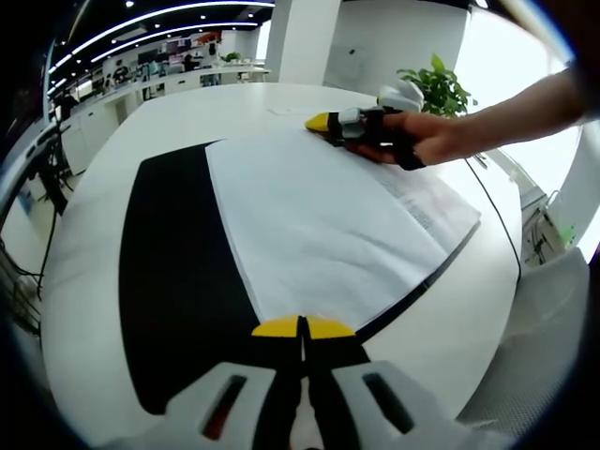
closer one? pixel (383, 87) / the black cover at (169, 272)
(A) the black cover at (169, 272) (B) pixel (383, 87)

(A) the black cover at (169, 272)

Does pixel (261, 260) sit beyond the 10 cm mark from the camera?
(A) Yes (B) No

(A) Yes

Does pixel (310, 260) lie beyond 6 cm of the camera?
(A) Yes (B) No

(A) Yes

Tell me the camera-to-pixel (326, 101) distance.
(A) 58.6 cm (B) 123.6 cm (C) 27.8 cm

(A) 58.6 cm

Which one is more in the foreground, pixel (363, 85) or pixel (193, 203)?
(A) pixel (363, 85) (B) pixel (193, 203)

(B) pixel (193, 203)

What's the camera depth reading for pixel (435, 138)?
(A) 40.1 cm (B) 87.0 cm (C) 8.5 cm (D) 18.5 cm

(D) 18.5 cm

